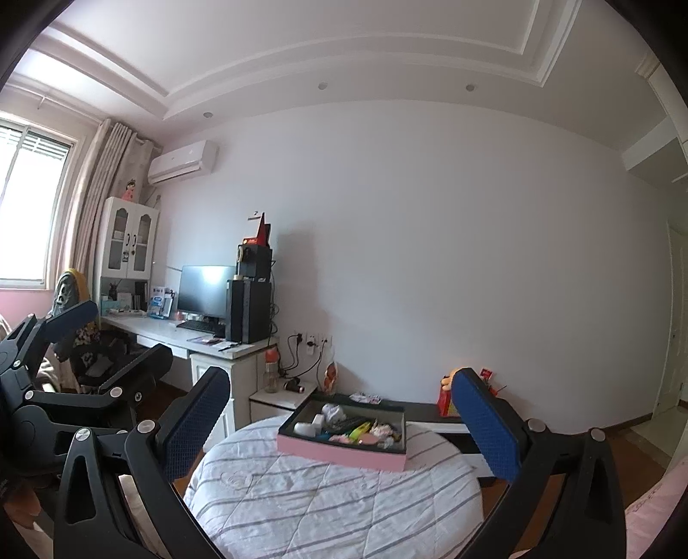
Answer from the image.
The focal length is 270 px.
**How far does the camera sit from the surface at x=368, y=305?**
Approx. 5.3 feet

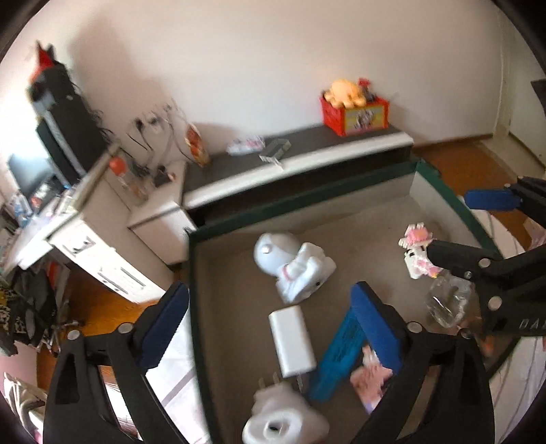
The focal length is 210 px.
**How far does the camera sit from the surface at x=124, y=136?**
Approx. 2.7 feet

